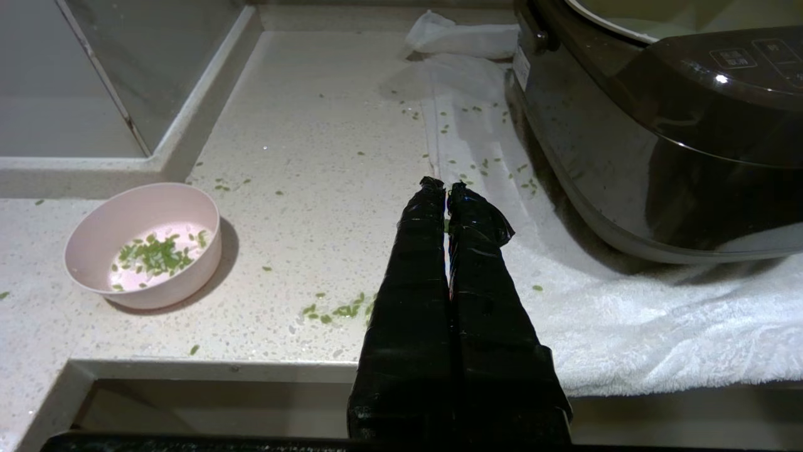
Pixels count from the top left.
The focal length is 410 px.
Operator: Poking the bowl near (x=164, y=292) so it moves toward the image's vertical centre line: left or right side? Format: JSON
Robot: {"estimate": "left"}
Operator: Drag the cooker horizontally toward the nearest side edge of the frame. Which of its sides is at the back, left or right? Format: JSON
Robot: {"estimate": "left"}
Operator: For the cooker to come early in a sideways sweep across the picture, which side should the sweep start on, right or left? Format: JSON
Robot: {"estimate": "right"}
